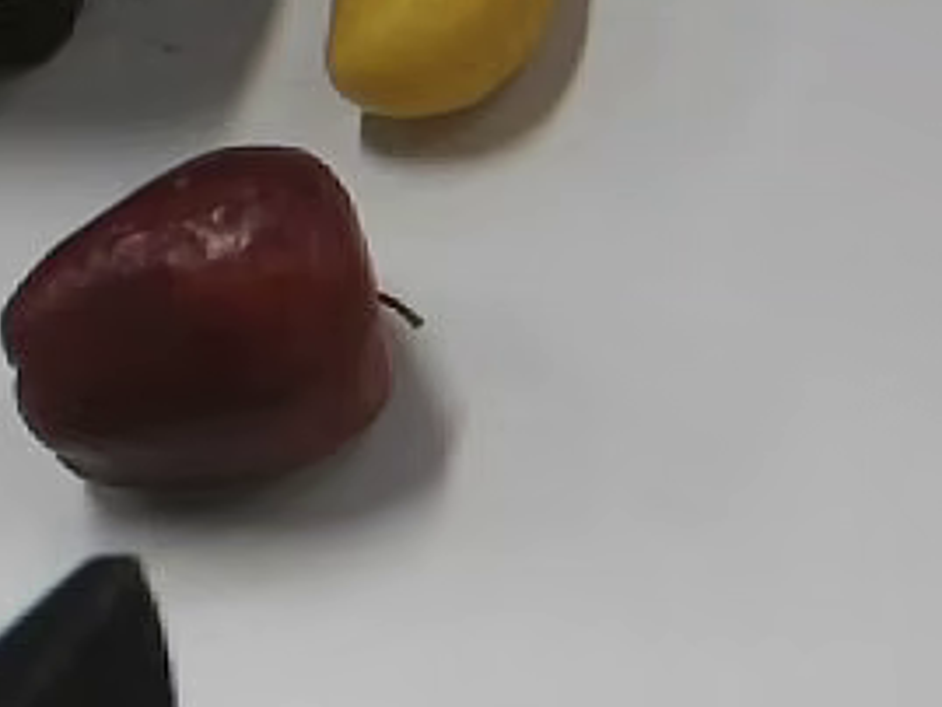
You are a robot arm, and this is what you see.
(1) What does the red apple located at x=190, y=344 measure across, in cm? No need to be exact. Digits only.
Solution: 8
